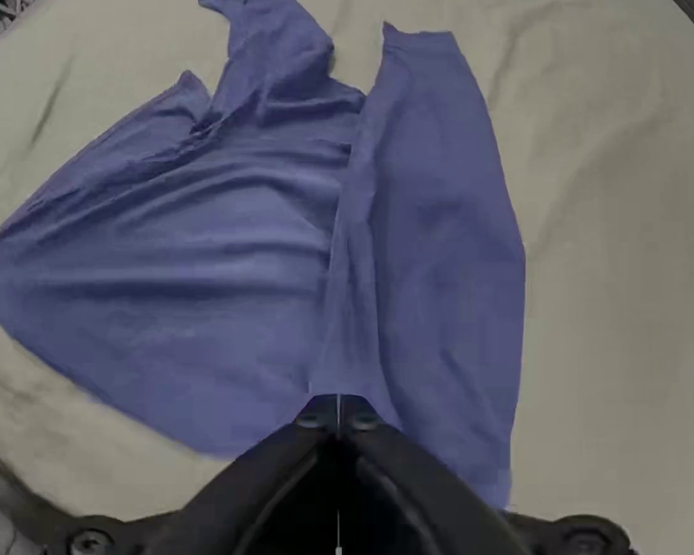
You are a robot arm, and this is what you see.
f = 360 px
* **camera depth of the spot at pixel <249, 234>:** 24.8 cm
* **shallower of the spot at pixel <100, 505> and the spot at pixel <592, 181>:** the spot at pixel <100, 505>
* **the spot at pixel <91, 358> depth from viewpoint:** 22.3 cm
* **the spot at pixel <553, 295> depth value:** 23.3 cm
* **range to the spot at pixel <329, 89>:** 30.4 cm
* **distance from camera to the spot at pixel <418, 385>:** 21.8 cm
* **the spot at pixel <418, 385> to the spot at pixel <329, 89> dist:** 26.6 cm
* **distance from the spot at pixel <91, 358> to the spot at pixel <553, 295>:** 34.6 cm
